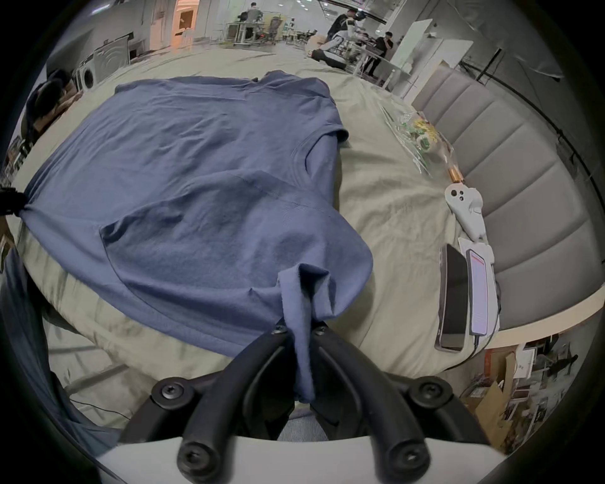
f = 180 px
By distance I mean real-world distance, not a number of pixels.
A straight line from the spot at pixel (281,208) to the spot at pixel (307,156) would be 9.9 centimeters long.
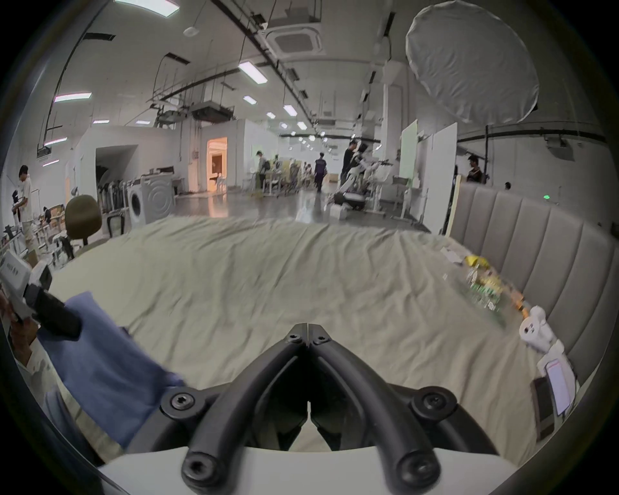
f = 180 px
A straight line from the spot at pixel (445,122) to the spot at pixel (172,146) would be 1056.0 centimeters long.
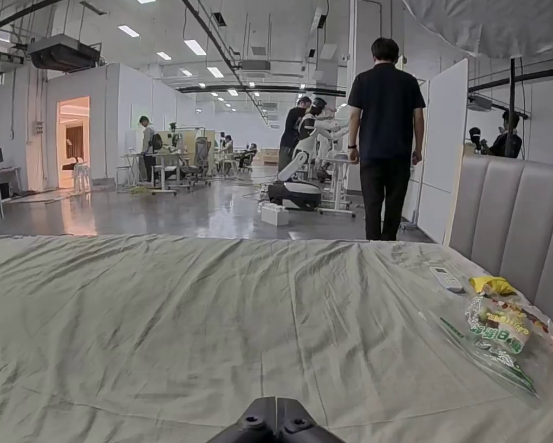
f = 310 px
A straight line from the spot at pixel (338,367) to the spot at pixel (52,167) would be 826.2 centimeters long.
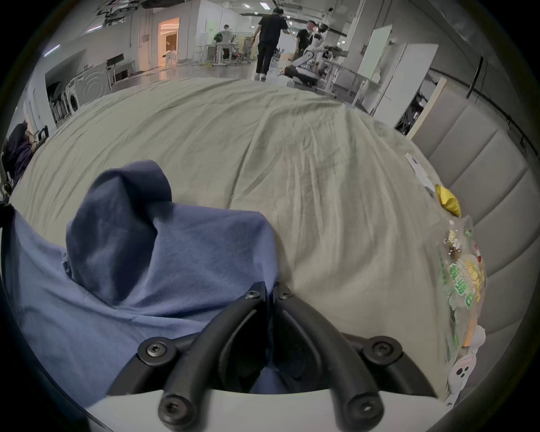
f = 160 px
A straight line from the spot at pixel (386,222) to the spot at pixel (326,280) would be 12.0 centimeters long.
